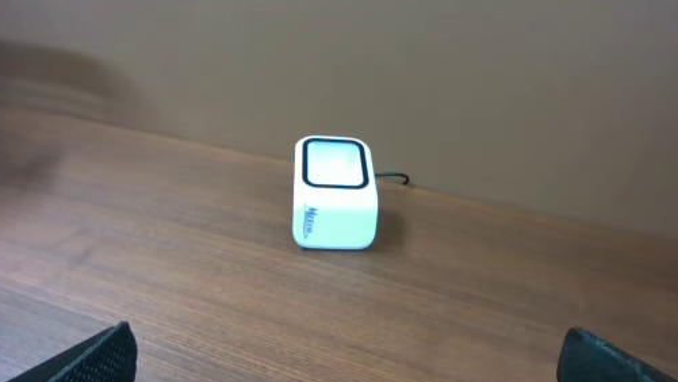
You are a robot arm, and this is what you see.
> Which is nearer in depth, the point at (140, 346) or the point at (152, 19)?
The point at (140, 346)
